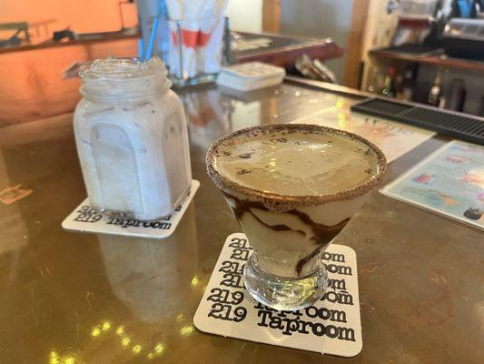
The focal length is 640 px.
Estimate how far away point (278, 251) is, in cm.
43.2
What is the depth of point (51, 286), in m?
0.473
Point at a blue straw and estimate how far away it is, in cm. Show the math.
Position in the image: (152, 38)
Opposite edges: (147, 58), (156, 17)
Apparent size = sqrt((156 - 147)^2 + (58 - 17)^2) = 42 px
Physical size ≈ 3.7 cm
Depth = focal length * physical size / apparent size = 640 * 3.7 / 42 = 56.4 cm
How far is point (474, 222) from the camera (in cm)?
54.2
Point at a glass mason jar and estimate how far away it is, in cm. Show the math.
Position in the image: (132, 139)
Opposite edges: (117, 59), (146, 219)
Apparent size = sqrt((146 - 117)^2 + (219 - 59)^2) = 163 px
Physical size ≈ 13.3 cm
Depth = focal length * physical size / apparent size = 640 * 13.3 / 163 = 52.2 cm
